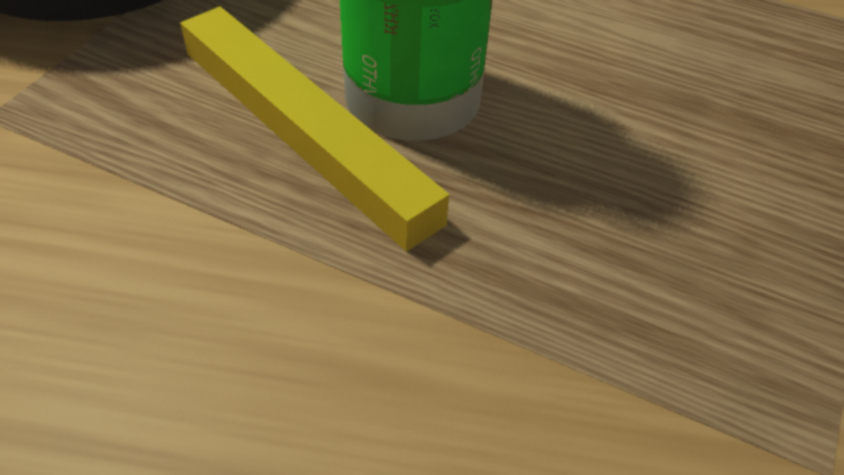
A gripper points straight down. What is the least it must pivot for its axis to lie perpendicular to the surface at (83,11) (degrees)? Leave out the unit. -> 60
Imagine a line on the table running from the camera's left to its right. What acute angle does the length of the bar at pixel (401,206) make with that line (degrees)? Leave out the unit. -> 48
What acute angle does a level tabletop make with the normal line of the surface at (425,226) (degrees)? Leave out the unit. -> 0
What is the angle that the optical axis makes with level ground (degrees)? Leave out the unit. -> 49
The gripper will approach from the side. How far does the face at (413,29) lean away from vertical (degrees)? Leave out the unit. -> 0
